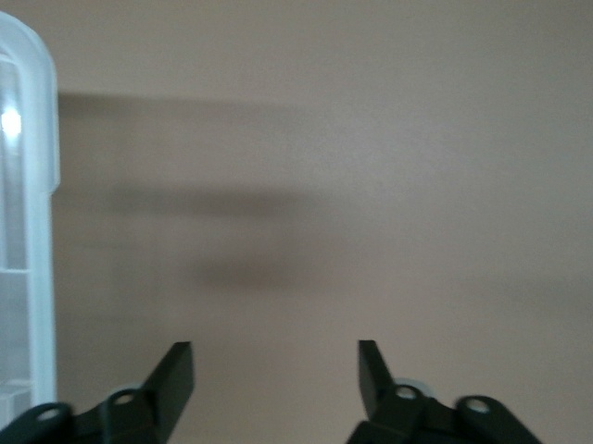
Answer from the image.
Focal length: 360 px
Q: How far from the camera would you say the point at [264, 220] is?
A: 40.0 cm.
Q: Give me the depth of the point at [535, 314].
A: 41.1 cm.
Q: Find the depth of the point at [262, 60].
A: 37.8 cm.
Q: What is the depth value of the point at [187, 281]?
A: 41.1 cm.
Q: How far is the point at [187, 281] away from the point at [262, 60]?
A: 25.8 cm.
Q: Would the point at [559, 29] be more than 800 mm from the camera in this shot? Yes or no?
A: No.
